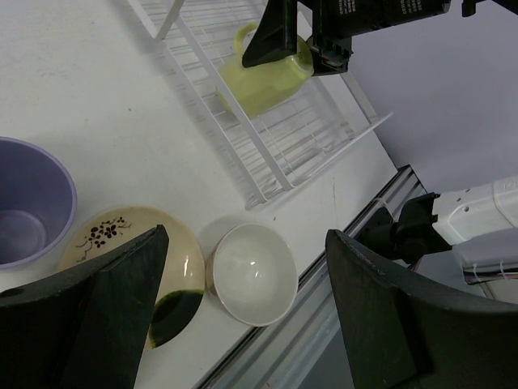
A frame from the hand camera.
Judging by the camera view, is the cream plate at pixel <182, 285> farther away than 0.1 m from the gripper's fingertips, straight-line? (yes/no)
Yes.
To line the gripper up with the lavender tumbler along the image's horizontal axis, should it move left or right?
Left.
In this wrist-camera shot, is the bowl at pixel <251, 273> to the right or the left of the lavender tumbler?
Right.
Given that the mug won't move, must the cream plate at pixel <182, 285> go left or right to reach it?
Right.
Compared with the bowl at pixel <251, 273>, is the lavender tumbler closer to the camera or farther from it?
Closer.
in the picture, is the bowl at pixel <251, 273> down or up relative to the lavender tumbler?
Down.
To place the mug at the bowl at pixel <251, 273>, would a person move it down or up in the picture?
Down.
